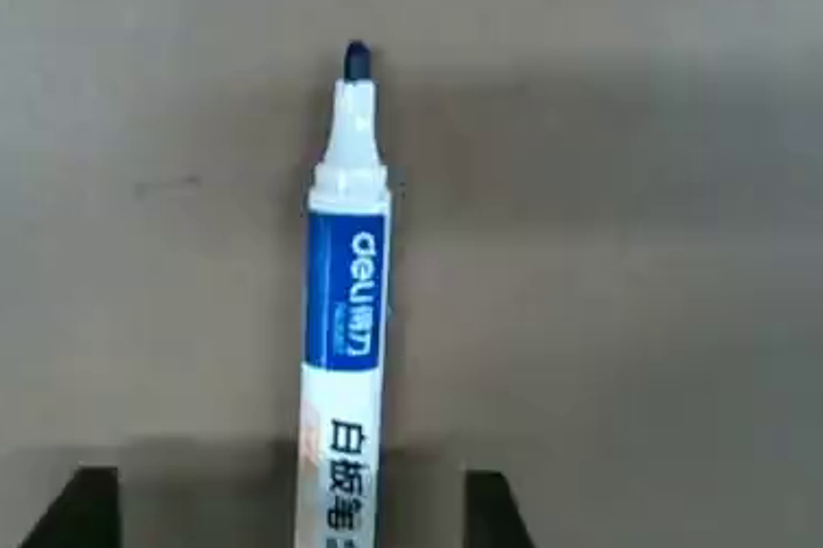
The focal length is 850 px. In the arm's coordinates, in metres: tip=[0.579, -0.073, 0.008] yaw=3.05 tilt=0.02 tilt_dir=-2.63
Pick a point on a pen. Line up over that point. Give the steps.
Pen: pixel (340, 414)
Going straight down, the gripper lands at: (294, 503)
Gap right in the picture: about 0.008 m
Gap up in the picture: about 0.019 m
Picture right, in the arm's axes = (cos(yaw), sin(yaw)) = (cos(3.05), sin(3.05)) = (-0.996, 0.091)
Picture up, in the arm's axes = (-sin(yaw), cos(yaw)) = (-0.091, -0.996)
Move = gap right * picture right + gap up * picture up = 0.008 * (-0.996, 0.091) + 0.019 * (-0.091, -0.996) = (-0.010, -0.018) m
Target = tip + move = (0.579, -0.073) + (-0.010, -0.018) = (0.569, -0.091) m
Distance to move = sqrt((-0.010)^2 + (-0.018)^2) = 0.021 m
Lined up before moving (within 0.02 m)? 0.021 >= 0.02, so no
